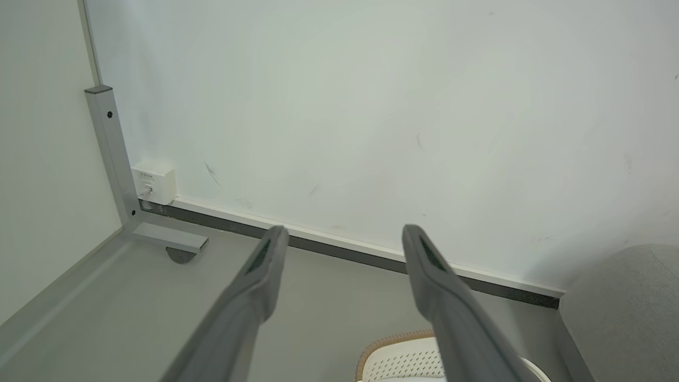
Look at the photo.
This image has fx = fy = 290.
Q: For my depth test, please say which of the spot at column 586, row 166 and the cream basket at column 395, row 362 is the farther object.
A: The spot at column 586, row 166.
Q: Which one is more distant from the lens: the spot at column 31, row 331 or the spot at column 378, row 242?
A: The spot at column 378, row 242.
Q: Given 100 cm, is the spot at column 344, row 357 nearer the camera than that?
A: Yep.
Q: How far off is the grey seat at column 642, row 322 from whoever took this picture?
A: 44.4 cm.
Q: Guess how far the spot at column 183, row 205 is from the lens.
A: 77.9 cm.
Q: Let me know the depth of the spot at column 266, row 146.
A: 68.1 cm.
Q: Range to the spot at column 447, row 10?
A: 51.3 cm.
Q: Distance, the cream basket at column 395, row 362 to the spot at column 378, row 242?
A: 33.2 cm.
